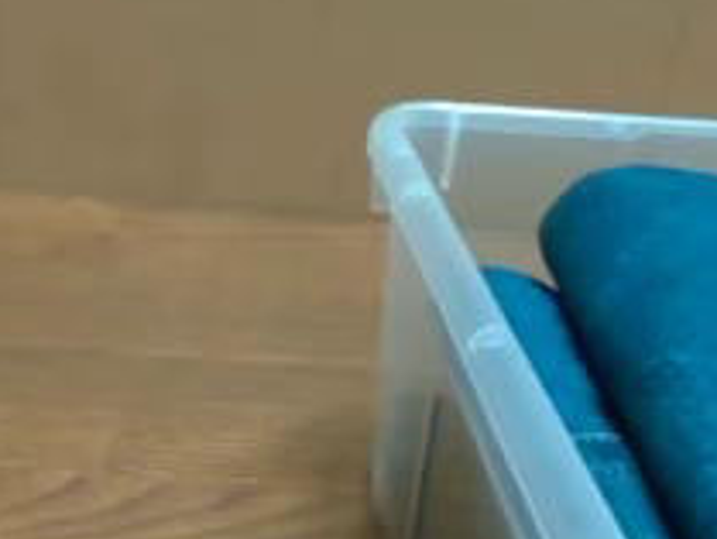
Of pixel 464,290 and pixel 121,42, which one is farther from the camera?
Pixel 121,42.

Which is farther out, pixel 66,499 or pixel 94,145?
Pixel 94,145.

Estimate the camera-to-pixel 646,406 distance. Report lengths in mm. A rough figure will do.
Around 247 millimeters.

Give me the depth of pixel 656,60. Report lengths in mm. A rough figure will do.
Around 622 millimeters.

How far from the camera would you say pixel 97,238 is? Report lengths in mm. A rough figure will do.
Around 567 millimeters.

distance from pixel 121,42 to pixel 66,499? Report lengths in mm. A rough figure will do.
Around 286 millimeters.

